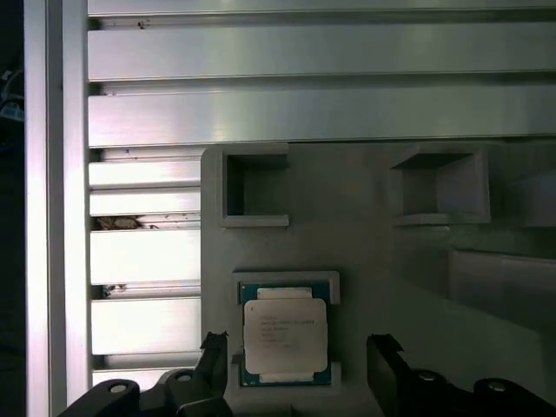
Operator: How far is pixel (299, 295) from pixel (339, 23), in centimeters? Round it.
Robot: 16
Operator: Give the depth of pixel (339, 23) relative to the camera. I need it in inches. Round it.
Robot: 8
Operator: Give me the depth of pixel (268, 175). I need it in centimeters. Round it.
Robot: 20
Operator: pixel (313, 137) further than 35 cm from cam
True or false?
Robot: false
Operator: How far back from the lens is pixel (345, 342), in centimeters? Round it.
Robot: 19
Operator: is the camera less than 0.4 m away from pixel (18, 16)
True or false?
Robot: false
